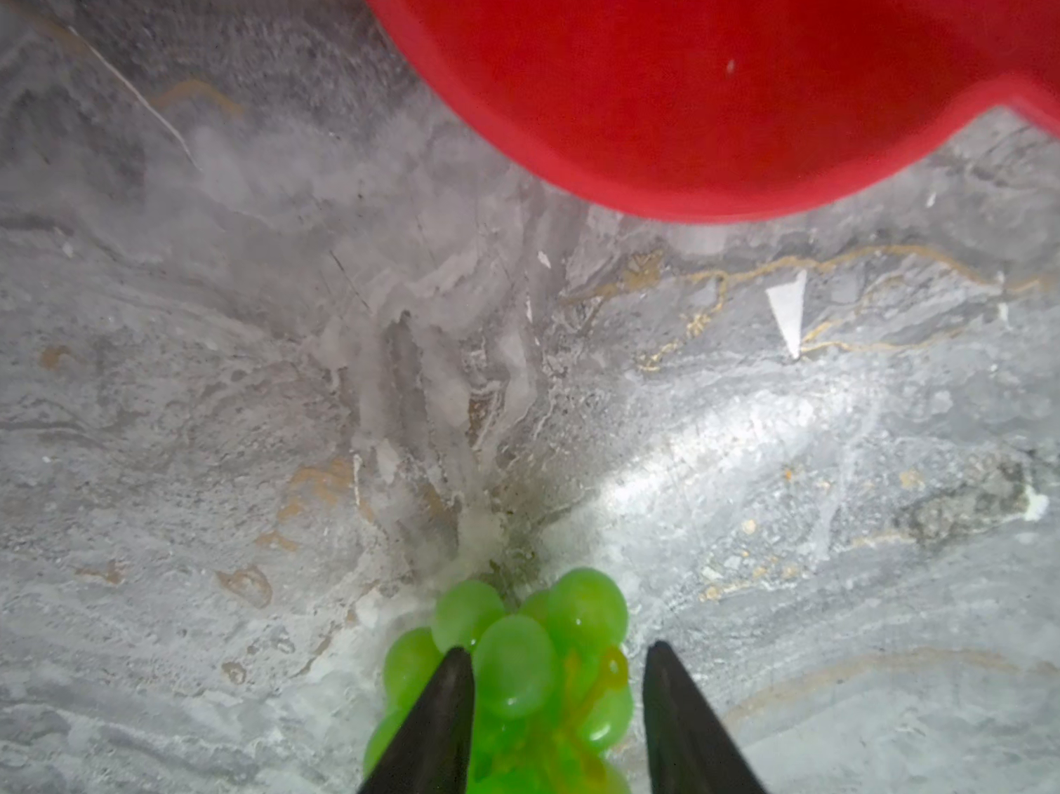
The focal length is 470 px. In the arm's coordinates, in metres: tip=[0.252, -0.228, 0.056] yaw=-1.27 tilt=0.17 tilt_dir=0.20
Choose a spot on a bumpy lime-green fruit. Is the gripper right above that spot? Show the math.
Bumpy lime-green fruit: pixel (399, 680)
Going straight down, the gripper lands at: (556, 540)
Gap right in the image ≈ -0.043 m
Gap up in the image ≈ -0.031 m
Image right, in the arm's axes = (cos(yaw), sin(yaw)) = (cos(-1.27), sin(-1.27)) = (0.296, -0.955)
Image up, in the arm's axes = (-sin(yaw), cos(yaw)) = (0.955, 0.296)
Move = gap right × image right + gap up × image up = -0.043 × (0.296, -0.955) + (-0.031) × (0.955, 0.296) = (-0.042, 0.032) m
Target = tip + move = (0.252, -0.228) + (-0.042, 0.032) = (0.210, -0.196) m
Distance to move = √((-0.042)² + 0.032²) = 0.053 m
Lined up (within 0.02 m)? 0.053 ≥ 0.02, so no
